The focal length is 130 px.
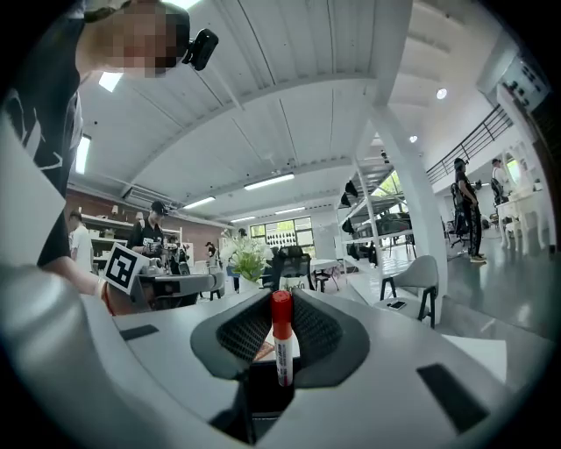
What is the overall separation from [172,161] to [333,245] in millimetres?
5167

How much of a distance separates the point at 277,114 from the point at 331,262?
9.332 feet

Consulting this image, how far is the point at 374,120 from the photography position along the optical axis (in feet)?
4.169

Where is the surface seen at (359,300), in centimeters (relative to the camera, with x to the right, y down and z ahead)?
(123.0, 120.7, 173.9)

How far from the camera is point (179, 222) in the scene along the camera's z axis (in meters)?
3.902

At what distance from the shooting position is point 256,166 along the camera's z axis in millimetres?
2791

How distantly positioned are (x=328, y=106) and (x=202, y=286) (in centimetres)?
239.0

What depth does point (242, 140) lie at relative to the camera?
2030 mm

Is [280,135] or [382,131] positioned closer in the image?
[382,131]

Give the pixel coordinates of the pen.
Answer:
(281, 338)

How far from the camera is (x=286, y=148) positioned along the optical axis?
237.5 cm

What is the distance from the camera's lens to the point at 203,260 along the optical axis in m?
4.120

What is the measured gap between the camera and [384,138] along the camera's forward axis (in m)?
1.220

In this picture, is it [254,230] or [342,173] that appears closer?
[342,173]

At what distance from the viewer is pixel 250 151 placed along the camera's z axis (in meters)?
2.319

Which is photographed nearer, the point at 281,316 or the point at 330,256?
the point at 281,316

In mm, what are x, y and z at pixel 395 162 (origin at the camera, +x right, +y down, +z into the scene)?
(1299, -696, 1153)

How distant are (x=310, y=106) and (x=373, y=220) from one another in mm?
1759
